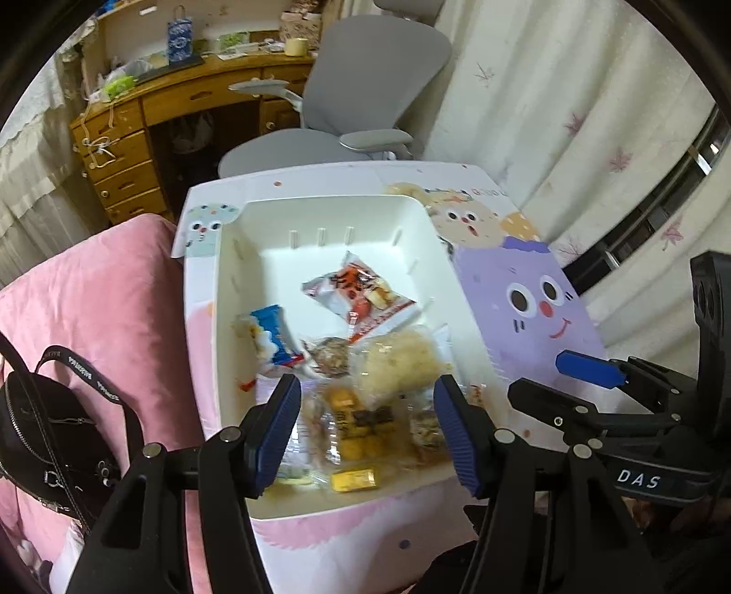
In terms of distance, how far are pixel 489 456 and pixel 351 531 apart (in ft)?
0.80

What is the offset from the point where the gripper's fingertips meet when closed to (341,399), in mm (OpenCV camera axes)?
(-21, 47, 121)

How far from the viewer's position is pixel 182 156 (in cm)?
111.3

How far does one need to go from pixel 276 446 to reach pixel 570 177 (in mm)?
614

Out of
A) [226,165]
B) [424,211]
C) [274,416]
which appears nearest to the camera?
[274,416]

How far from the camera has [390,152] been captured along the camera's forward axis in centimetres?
69.4

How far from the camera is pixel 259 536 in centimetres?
20.4

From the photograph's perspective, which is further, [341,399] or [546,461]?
[341,399]

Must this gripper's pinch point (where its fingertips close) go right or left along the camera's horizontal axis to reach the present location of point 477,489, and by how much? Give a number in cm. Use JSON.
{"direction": "right", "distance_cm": 3.3}

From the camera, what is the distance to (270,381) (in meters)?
0.24

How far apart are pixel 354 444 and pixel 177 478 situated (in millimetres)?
194

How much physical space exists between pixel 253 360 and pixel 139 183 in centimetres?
120.3

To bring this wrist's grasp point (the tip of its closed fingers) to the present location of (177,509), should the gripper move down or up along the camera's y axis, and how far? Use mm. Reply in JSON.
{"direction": "down", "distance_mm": 23}

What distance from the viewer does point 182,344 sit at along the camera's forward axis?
486mm

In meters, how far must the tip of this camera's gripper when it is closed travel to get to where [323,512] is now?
0.12

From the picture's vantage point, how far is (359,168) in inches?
19.64

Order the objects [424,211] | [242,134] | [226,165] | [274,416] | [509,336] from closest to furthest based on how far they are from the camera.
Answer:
[274,416] → [424,211] → [509,336] → [226,165] → [242,134]

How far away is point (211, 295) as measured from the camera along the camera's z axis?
12.74 inches

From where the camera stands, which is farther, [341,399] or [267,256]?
[267,256]

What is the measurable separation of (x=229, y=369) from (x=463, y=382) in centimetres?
23.9

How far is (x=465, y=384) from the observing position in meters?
0.28

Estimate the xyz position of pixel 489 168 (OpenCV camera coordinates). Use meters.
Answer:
(0.321, -0.361, 0.606)

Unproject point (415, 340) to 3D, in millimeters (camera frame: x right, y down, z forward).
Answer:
(49, 30, 270)

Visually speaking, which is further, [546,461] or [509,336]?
[509,336]

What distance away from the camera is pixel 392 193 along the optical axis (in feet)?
1.41

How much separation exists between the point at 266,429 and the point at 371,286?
0.757 feet

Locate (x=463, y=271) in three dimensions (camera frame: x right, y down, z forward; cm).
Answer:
(15.4, -6.0, 41.7)
